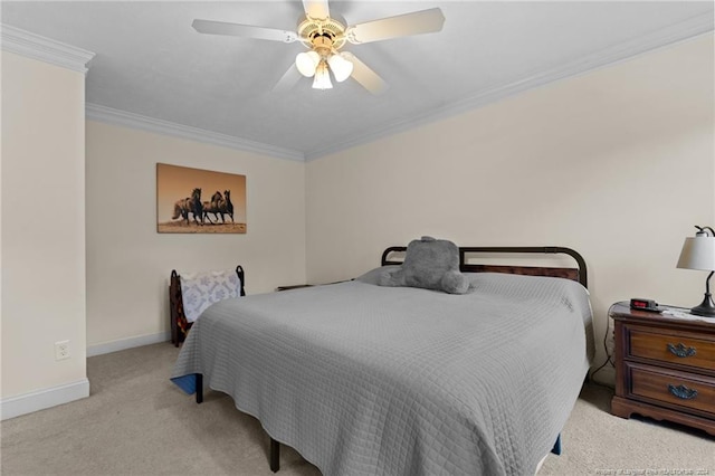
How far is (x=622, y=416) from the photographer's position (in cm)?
199

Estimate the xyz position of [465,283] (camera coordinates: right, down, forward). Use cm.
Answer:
(82, 34, 252)

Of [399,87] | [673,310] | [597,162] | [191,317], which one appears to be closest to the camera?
[673,310]

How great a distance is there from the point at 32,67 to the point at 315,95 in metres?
1.96

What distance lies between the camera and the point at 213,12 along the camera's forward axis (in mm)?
1886

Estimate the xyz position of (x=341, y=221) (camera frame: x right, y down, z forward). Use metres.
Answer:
(-0.22, -0.22, 4.39)

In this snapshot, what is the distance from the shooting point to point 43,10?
1.89 meters

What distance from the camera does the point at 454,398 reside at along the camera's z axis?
0.97 meters

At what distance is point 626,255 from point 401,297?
1.59 m

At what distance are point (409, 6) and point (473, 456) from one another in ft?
6.99

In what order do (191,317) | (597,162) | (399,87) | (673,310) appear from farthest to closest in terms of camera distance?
(191,317), (399,87), (597,162), (673,310)

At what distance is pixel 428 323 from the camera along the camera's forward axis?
1.63m

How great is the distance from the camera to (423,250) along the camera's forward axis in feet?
9.50

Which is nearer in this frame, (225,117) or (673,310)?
(673,310)

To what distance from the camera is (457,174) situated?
322cm

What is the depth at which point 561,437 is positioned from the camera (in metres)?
1.81

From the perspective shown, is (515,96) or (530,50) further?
(515,96)

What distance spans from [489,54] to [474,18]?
46cm

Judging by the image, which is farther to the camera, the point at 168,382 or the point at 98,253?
the point at 98,253

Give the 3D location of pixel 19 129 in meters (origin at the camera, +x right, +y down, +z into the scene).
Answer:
(-2.19, -0.70, 2.14)

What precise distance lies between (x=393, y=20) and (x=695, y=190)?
2.14 m

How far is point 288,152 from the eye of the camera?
470 cm

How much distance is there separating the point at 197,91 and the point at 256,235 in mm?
1991
